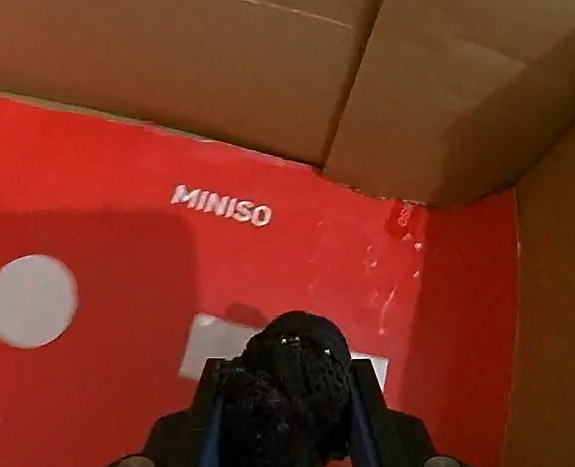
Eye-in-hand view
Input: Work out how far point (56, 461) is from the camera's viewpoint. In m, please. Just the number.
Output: 0.126
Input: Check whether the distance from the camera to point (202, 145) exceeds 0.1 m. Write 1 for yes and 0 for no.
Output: 1
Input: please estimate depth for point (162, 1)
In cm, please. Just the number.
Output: 12.9
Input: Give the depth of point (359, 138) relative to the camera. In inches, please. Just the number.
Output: 6.3
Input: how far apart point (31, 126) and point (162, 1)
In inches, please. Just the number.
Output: 3.3
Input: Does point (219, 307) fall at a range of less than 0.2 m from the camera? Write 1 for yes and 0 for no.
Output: 1
